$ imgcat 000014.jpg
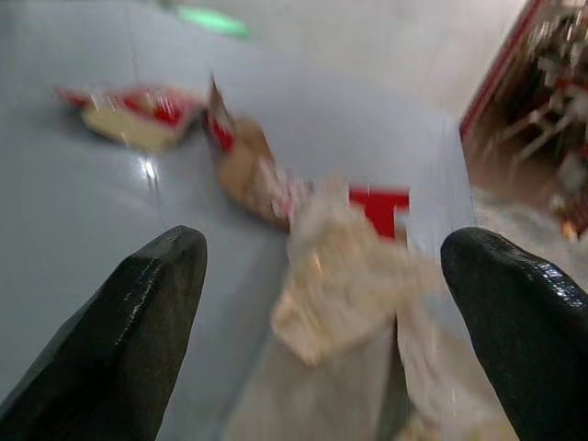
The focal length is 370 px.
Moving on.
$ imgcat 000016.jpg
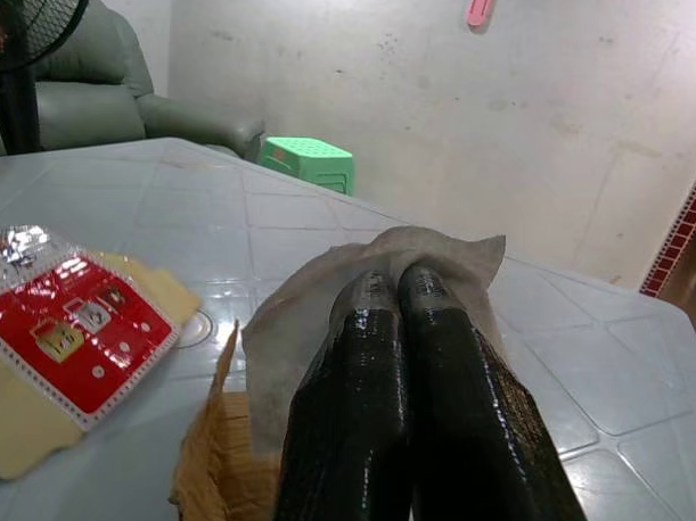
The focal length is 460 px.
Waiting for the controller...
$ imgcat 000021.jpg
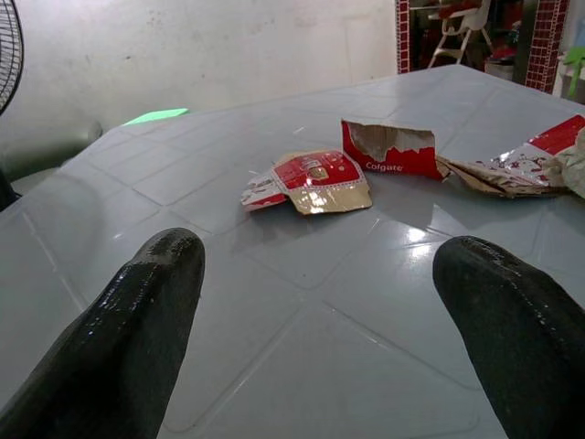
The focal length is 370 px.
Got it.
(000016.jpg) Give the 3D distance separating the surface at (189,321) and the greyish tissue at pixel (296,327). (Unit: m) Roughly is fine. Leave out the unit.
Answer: 0.21
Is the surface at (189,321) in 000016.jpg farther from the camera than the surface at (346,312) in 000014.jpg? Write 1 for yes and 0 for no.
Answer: 1
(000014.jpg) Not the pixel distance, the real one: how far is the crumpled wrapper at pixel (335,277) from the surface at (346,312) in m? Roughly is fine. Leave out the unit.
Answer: 0.03
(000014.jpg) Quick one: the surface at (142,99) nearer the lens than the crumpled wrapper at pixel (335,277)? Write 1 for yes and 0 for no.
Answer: 0
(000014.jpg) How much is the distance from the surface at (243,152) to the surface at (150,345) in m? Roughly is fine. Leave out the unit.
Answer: 0.28
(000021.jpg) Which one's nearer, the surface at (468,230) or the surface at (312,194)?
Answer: surface at (468,230)
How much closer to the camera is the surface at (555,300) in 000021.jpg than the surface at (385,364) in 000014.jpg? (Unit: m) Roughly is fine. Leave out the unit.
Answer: 0.15
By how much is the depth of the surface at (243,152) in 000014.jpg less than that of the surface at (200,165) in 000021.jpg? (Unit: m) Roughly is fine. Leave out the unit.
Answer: 0.16
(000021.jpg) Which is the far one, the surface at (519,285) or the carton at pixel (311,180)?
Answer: carton at pixel (311,180)
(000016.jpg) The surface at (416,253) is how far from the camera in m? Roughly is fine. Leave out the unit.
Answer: 0.11
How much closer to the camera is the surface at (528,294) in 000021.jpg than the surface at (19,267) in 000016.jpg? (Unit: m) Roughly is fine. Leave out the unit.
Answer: 0.18
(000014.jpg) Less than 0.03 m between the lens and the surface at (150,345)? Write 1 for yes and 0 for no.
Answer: 0
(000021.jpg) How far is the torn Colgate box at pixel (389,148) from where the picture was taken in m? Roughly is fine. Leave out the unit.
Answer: 0.36
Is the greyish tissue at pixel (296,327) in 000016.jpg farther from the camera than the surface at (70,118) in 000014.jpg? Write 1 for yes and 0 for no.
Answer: 0
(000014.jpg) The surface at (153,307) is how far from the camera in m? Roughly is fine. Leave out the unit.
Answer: 0.07
